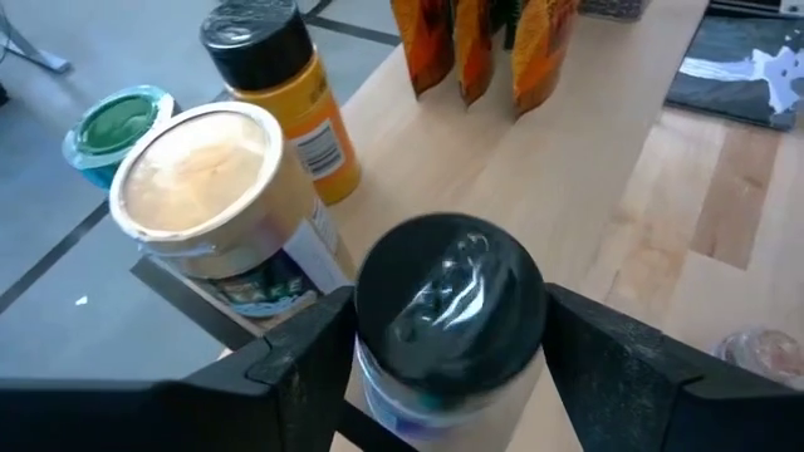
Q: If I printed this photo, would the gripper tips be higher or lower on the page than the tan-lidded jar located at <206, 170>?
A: Lower
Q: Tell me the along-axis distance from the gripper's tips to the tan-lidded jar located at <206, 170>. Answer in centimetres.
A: 3.2 cm
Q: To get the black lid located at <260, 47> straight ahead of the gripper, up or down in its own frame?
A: Up
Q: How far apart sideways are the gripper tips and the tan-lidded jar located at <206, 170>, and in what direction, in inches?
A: Left 2.9 in
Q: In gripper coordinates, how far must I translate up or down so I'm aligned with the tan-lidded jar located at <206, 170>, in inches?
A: Up 1.1 in
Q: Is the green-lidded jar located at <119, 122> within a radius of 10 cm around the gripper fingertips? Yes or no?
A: No
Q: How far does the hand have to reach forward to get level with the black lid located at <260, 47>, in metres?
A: 0.086 m
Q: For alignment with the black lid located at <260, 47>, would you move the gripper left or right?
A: Left
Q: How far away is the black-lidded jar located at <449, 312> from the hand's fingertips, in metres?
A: 0.021 m
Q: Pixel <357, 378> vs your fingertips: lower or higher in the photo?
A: Lower
